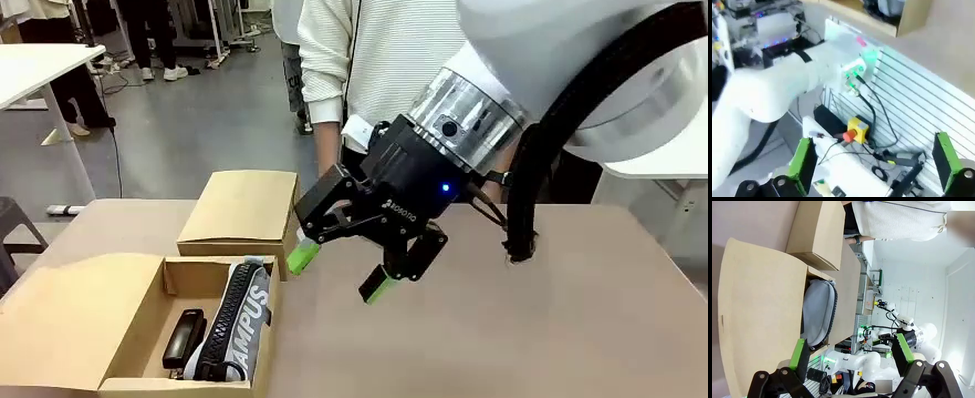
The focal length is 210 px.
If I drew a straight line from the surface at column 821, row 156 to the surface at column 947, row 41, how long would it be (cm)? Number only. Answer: 79.2
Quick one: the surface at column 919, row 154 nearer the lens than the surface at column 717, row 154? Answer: No
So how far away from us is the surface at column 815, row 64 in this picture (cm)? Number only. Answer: 56.9
